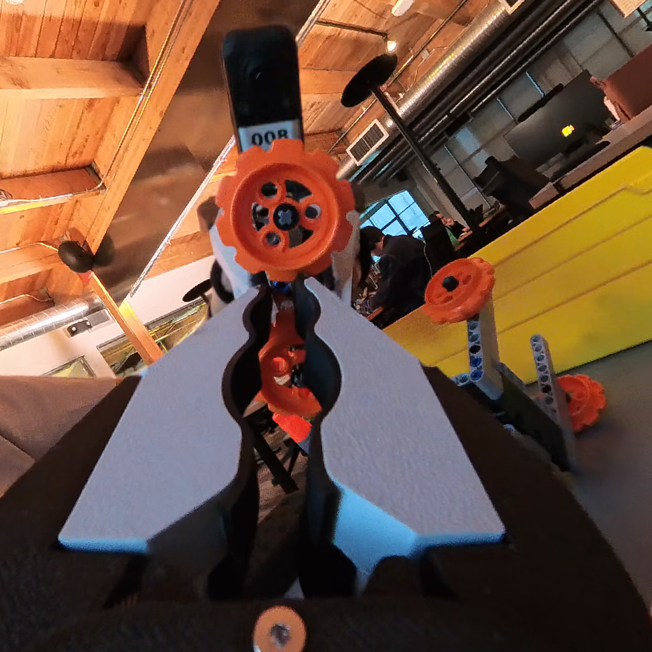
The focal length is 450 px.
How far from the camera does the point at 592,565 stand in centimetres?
6.4

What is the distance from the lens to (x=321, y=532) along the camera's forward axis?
0.078 meters

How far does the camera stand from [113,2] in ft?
9.742

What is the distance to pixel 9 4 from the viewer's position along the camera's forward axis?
2524 millimetres

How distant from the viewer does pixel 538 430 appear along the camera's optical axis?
0.227 m

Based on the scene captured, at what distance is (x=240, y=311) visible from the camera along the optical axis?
0.114 meters

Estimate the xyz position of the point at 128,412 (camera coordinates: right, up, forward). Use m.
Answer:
(-0.038, -0.017, 0.082)

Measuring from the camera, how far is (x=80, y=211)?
4680 millimetres

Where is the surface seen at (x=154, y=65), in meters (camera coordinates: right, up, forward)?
(-1.312, 1.957, 3.278)

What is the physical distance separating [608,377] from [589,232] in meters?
0.097

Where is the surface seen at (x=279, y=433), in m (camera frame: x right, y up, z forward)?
(-0.467, -1.033, 4.264)

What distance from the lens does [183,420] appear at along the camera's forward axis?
8.2 cm

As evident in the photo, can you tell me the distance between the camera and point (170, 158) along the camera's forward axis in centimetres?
378.7

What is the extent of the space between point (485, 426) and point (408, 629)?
4.1 centimetres
